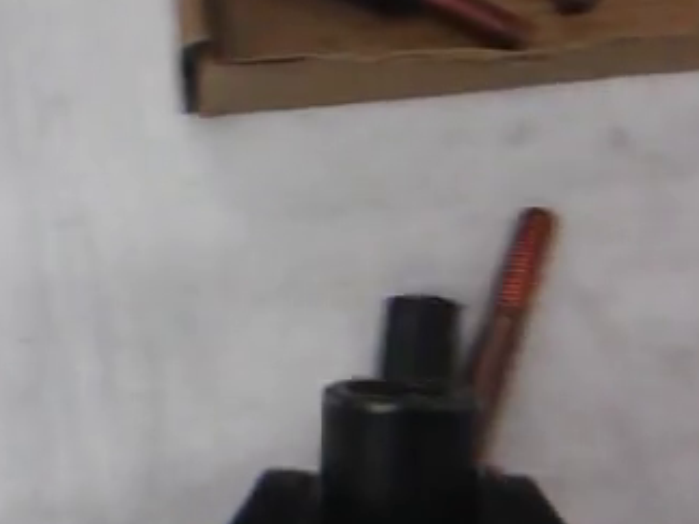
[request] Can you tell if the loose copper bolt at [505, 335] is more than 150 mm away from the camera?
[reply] yes
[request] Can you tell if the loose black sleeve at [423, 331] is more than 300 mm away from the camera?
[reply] no
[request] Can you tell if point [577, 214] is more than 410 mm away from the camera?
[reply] no
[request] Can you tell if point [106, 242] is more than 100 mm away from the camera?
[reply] yes
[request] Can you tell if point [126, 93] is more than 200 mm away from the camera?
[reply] yes
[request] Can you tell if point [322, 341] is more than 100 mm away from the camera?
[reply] yes
